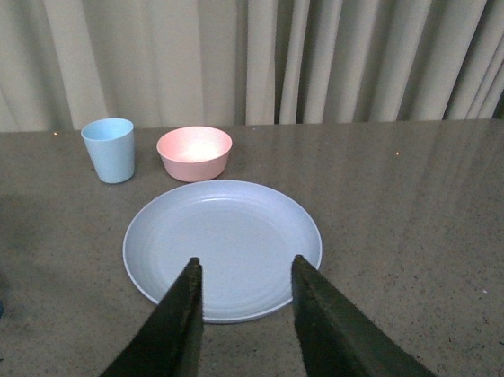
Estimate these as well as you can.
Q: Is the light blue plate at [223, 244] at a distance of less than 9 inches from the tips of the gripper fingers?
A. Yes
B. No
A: B. No
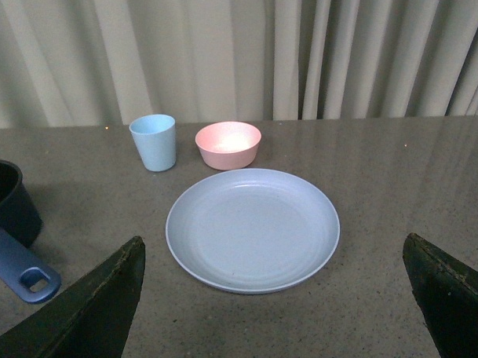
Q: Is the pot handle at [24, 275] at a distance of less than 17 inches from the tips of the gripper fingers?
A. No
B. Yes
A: B. Yes
